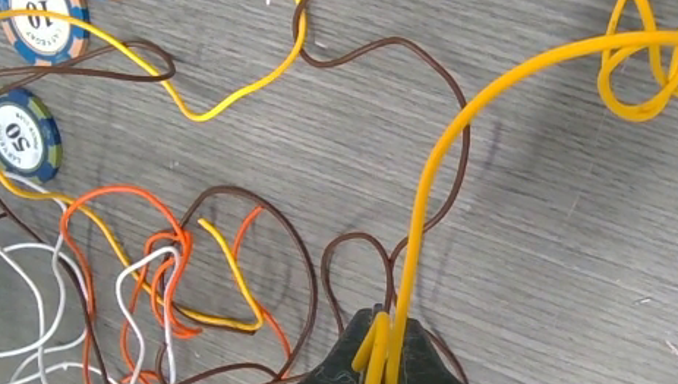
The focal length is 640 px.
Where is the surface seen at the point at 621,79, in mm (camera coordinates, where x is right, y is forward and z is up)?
(77, 169, 30)

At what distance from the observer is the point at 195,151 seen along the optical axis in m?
0.237

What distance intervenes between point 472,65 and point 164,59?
0.108 meters

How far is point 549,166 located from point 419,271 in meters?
0.057

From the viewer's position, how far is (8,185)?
0.281 meters

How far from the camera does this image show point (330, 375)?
3.98 inches

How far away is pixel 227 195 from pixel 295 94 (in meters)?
0.048

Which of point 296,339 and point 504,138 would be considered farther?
point 296,339

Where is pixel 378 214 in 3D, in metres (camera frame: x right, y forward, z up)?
(0.014, 0.212, -0.008)

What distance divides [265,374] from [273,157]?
0.298 feet

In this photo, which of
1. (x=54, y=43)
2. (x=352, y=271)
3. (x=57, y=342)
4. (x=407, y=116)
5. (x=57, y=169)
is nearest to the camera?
(x=407, y=116)

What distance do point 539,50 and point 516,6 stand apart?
0.014 m

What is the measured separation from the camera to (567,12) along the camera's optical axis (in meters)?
0.170

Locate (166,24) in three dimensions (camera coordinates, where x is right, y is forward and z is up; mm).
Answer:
(-58, 227, 56)

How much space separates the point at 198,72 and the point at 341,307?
0.313ft

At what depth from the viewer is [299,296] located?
236 mm

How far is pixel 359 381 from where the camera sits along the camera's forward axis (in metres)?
0.098

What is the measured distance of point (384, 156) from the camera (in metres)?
0.205

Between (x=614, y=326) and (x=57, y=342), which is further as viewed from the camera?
(x=57, y=342)

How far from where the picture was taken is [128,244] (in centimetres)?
26.5

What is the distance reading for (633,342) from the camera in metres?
0.186

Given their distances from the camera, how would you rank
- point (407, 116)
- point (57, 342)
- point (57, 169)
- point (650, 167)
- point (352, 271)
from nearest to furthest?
point (650, 167) < point (407, 116) < point (352, 271) < point (57, 169) < point (57, 342)

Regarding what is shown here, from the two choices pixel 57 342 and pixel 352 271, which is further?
pixel 57 342
